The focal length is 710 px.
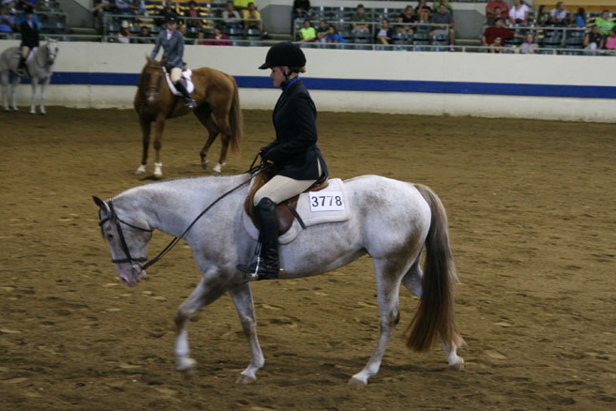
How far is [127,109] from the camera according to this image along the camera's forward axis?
70.9 ft

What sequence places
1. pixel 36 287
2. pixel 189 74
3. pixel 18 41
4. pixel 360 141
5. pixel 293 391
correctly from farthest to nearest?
pixel 18 41 → pixel 360 141 → pixel 189 74 → pixel 36 287 → pixel 293 391

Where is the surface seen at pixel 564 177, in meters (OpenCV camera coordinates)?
(4.83, -0.52, 13.41)

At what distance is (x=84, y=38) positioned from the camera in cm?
2269

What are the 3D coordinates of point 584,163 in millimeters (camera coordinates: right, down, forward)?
(5789, -874, 14928)

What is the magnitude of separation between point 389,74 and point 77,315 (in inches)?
685

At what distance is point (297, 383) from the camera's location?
17.1 feet

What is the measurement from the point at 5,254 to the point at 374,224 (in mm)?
4818

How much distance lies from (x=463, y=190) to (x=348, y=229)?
7.18 meters

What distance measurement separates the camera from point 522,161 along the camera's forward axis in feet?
49.0

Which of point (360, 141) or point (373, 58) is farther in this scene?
point (373, 58)

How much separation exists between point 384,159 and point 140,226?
964cm

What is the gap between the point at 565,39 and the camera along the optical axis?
75.6 feet

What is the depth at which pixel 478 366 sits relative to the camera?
219 inches

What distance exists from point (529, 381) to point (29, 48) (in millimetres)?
18365

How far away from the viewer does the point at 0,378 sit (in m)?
5.08

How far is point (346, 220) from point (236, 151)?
7.90 m

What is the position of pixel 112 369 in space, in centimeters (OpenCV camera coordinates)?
(-146, 122, 532)

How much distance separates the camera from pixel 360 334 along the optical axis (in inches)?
245

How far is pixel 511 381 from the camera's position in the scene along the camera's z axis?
527 cm

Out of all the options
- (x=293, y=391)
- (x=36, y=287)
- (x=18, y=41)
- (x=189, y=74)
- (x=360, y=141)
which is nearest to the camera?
(x=293, y=391)

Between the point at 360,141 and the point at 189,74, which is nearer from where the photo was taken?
the point at 189,74

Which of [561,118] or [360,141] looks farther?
[561,118]
